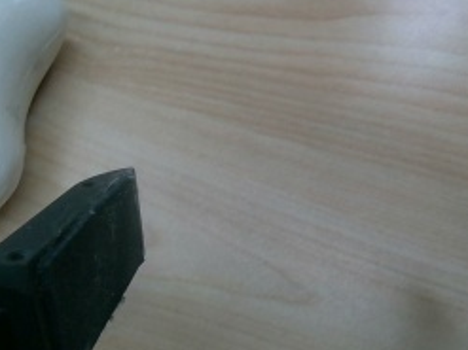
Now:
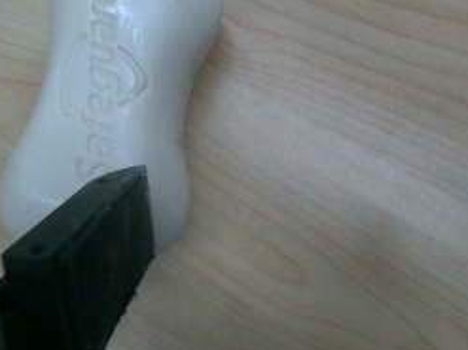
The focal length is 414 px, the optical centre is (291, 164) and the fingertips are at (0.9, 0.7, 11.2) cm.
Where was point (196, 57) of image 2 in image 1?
[35, 46]
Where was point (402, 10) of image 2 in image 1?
[242, 16]
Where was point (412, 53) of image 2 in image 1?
[252, 43]
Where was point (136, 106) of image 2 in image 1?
out of view
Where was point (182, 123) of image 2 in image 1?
[23, 105]
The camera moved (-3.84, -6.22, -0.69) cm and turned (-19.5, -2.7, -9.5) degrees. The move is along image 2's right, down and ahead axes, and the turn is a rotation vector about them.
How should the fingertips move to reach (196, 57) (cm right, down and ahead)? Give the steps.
Match in image 1: (35, 46)
Lens distortion: small
Without the rotation = (35, 46) rotated by (19.5, 2.7, 9.5) degrees = (54, -173)
Shift in y = -173 - 57 = -230 px
Pixels from centre = -173 - 164 = -337 px
Depth = (focal length * move down - pixels from centre * move ahead) / shift = (414 * (-6.22) - (-337) * (-0.69)) / (-230) = (-2575.08 - 232.53) / (-230) = -2807.61 / (-230) = 12.2 cm
Right of the camera = (x - centre x) * depth / focal length = (196 - 291) * 12.2 / 414 = -2.8 cm
Down from the camera = (y - centre y) * depth / focal length = (57 - 164) * 12.2 / 414 = -3.2 cm
From the fingertips = (right, down, depth) - fingertips = (-2.8, -3.2, 12.2) - (0.9, 0.7, 11.2) = (-3.7, -3.9, 1.0) cm
Between the fingers? no
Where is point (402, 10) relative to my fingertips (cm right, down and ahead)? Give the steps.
Match in image 1: (242, 16)
Lens distortion: small
Without the rotation = (242, 16) rotated by (19.5, 2.7, 9.5) degrees = (297, -178)
Shift in y = -178 - 10 = -188 px
Pixels from centre = -178 - 164 = -342 px
Depth = (focal length * move down - pixels from centre * move ahead) / shift = (414 * (-6.22) - (-342) * (-0.69)) / (-188) = (-2575.08 - 235.98) / (-188) = -2811.06 / (-188) = 15.0 cm
Right of the camera = (x - centre x) * depth / focal length = (402 - 291) * 15.0 / 414 = 4.0 cm
Down from the camera = (y - centre y) * depth / focal length = (10 - 164) * 15.0 / 414 = -5.6 cm
From the fingertips = (right, down, depth) - fingertips = (4.0, -5.6, 15.0) - (0.9, 0.7, 11.2) = (3.1, -6.3, 3.8) cm
Between the fingers? no
